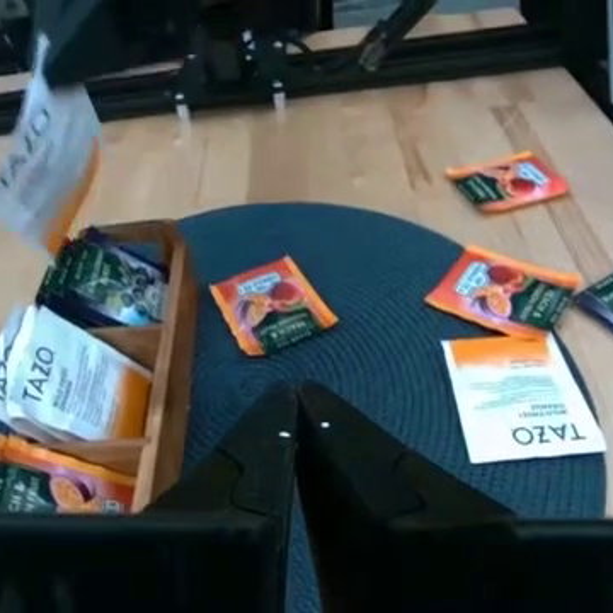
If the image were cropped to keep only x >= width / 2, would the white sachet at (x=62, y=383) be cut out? yes
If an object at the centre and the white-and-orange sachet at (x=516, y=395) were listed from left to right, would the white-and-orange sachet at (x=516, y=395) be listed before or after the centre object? after
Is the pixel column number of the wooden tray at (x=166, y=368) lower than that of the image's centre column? yes
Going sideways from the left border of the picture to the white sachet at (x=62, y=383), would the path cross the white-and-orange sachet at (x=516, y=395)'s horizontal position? no
